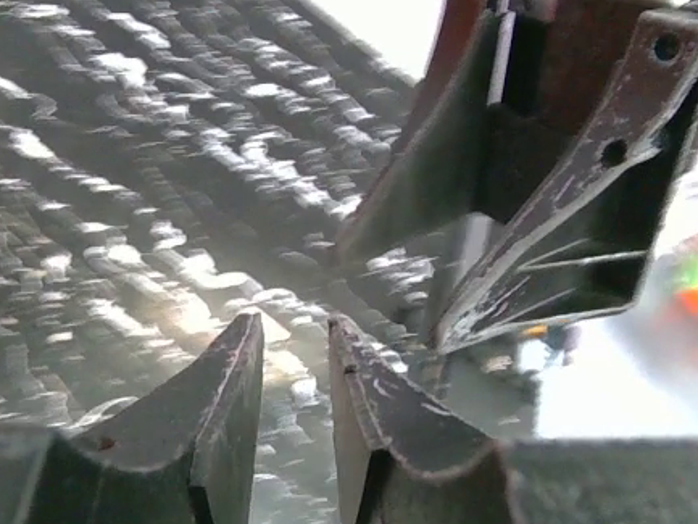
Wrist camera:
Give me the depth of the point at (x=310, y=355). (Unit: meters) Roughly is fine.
0.52 meters, roughly.
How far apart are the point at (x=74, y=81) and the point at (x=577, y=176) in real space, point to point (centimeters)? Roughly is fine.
Estimated: 45 centimeters.
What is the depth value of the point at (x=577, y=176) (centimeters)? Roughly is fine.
It's about 20 centimeters away.
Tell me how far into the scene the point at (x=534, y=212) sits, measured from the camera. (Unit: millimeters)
205 millimeters from the camera.
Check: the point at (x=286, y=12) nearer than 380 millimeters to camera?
no
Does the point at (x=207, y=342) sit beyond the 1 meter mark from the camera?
no
